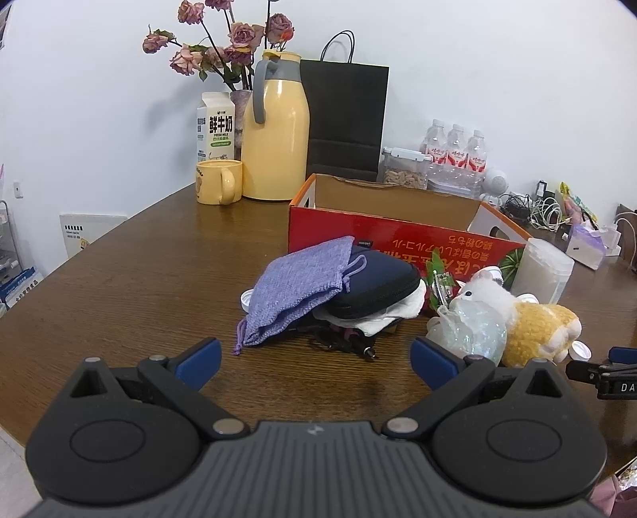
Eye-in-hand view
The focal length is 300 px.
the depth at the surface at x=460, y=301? 7.9 in
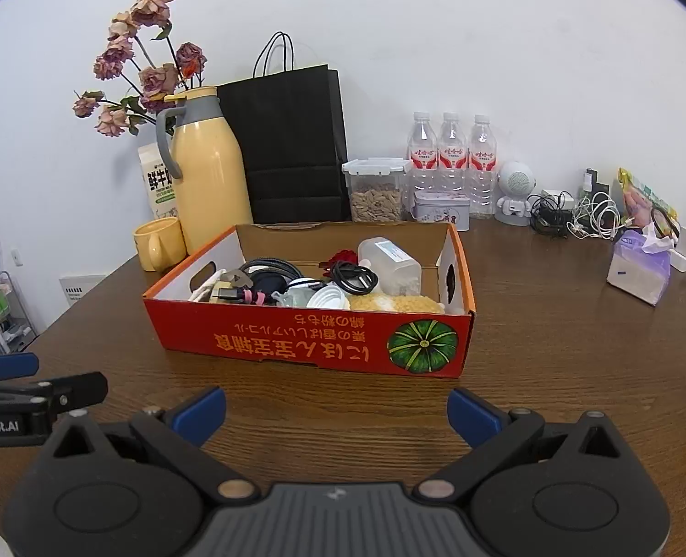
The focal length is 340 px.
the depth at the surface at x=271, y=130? 24.4 in
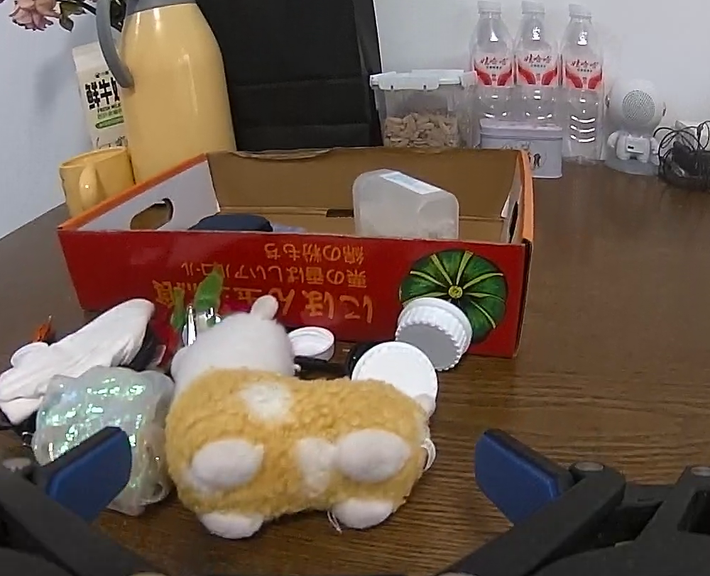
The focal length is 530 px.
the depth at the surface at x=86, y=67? 25.3 in
